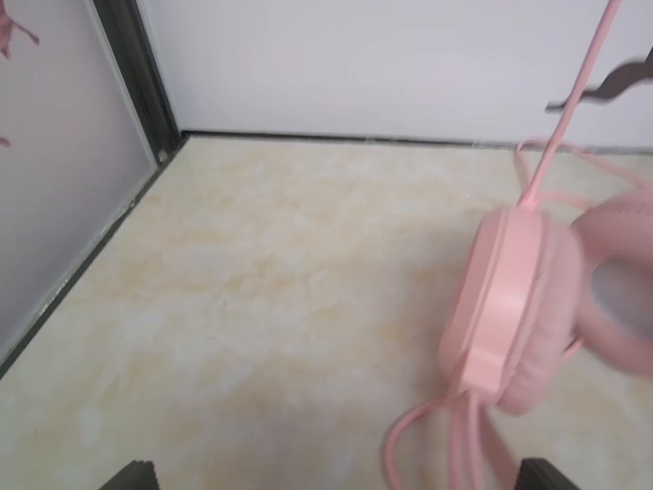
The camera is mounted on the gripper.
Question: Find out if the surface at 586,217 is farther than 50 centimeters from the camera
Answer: no

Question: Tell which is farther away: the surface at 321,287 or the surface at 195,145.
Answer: the surface at 195,145

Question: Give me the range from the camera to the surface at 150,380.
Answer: 24.6 centimeters

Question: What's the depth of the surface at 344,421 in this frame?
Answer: 22.2 centimeters

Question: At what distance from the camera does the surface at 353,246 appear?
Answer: 32.6 centimeters

